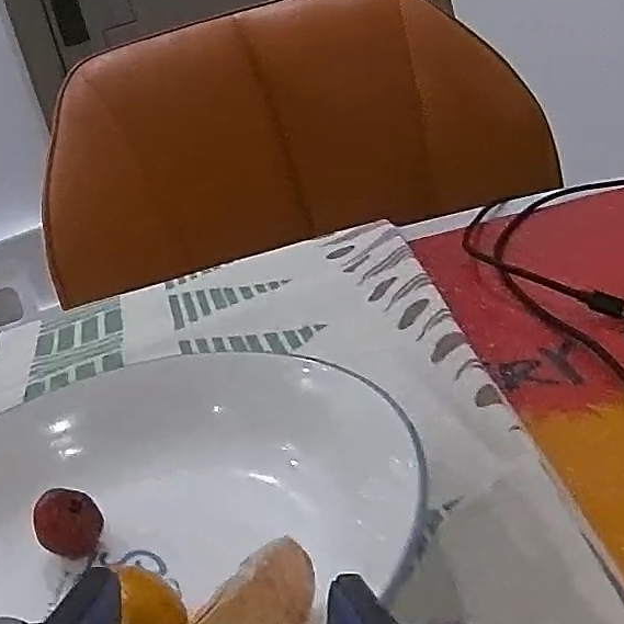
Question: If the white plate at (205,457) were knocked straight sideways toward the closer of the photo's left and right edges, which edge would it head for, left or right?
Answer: left

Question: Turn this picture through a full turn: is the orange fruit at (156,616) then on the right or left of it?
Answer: left

